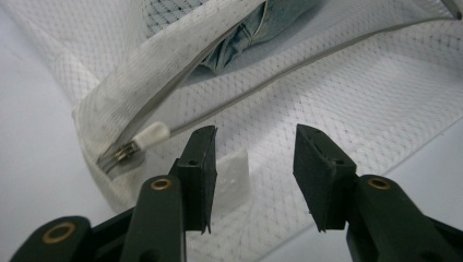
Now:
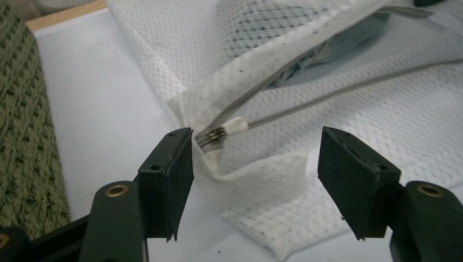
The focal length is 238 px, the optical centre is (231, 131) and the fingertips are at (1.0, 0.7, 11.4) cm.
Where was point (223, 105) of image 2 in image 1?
[130, 112]
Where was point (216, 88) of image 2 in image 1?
[114, 94]
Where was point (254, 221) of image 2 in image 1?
[197, 241]
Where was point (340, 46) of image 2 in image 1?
[278, 21]
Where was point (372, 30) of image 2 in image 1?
[311, 0]
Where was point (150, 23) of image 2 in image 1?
[52, 13]
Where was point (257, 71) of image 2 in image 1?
[166, 63]
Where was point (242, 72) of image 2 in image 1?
[146, 67]
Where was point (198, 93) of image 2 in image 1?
[92, 103]
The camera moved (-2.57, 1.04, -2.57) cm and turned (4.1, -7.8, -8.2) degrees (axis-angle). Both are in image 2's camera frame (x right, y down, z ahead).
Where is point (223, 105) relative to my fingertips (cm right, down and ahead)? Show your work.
Match in image 1: (130, 112)
Lens distortion: small
With the camera's turn undone = (130, 112) rotated by (-4.1, 7.8, 8.2) degrees = (169, 118)
Disparity in x = 169 − 223 = -54 px
Pixels from centre = 169 − 231 = -62 px
Depth = (focal length × move right − pixels from centre × move ahead) ÷ disparity = (238 × (-2.57) − (-62) × (-2.57)) ÷ (-54) = (-611.66 − 159.34) ÷ (-54) = -771 ÷ (-54) = 14.3 cm
Right of the camera = (x − centre x) × depth ÷ focal length = (223 − 231) × 14.3 ÷ 238 = -0.5 cm
Down from the camera = (y − centre y) × depth ÷ focal length = (105 − 131) × 14.3 ÷ 238 = -1.6 cm
Offset = (right, down, depth) − fingertips = (-0.5, -1.6, 14.3) − (1.0, 0.7, 11.4) = (-1.5, -2.3, 2.9) cm
Between the fingers? no
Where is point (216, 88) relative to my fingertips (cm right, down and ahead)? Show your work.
Match in image 1: (114, 94)
Lens distortion: small
With the camera's turn undone = (114, 94) rotated by (-4.1, 7.8, 8.2) degrees = (158, 100)
Disparity in x = 158 − 216 = -58 px
Pixels from centre = 158 − 231 = -73 px
Depth = (focal length × move right − pixels from centre × move ahead) ÷ disparity = (238 × (-2.57) − (-73) × (-2.57)) ÷ (-58) = (-611.66 − 187.61) ÷ (-58) = -799.27 ÷ (-58) = 13.8 cm
Right of the camera = (x − centre x) × depth ÷ focal length = (216 − 231) × 13.8 ÷ 238 = -0.9 cm
Down from the camera = (y − centre y) × depth ÷ focal length = (88 − 131) × 13.8 ÷ 238 = -2.5 cm
Offset = (right, down, depth) − fingertips = (-0.9, -2.5, 13.8) − (1.0, 0.7, 11.4) = (-1.9, -3.2, 2.4) cm
Between the fingers? no
